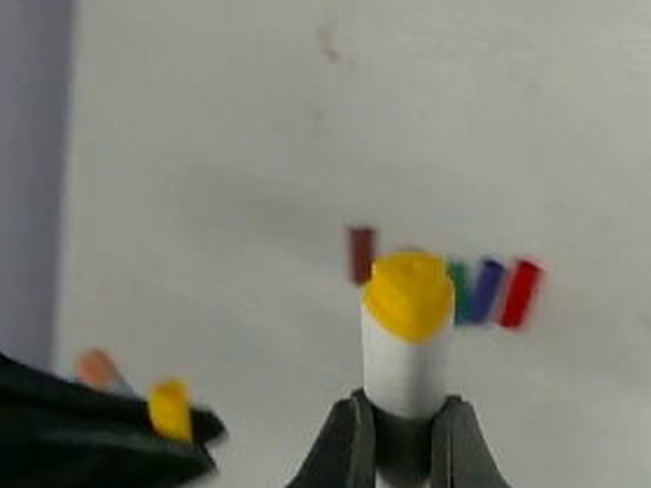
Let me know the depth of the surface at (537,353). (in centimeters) 40.1
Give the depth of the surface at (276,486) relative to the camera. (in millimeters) 558
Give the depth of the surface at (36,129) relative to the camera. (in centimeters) 77.2
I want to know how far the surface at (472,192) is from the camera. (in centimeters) 42.2
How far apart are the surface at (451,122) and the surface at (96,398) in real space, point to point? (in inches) 8.0
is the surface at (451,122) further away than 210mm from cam Yes.
